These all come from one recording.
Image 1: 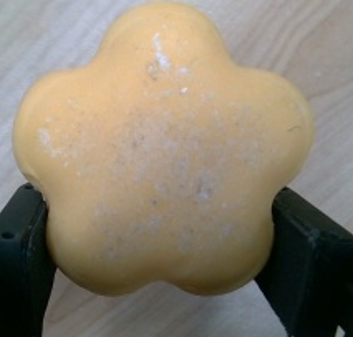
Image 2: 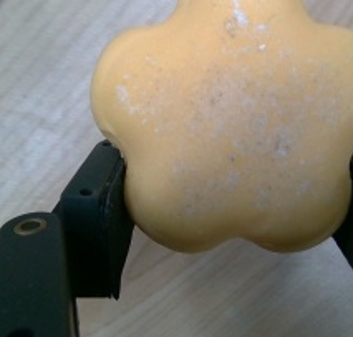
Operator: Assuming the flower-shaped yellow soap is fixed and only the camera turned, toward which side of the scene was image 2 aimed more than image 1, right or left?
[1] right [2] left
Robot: 2
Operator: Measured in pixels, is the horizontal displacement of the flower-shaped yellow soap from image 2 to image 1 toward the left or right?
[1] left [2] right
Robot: 1
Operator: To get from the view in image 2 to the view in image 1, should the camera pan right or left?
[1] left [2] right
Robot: 2
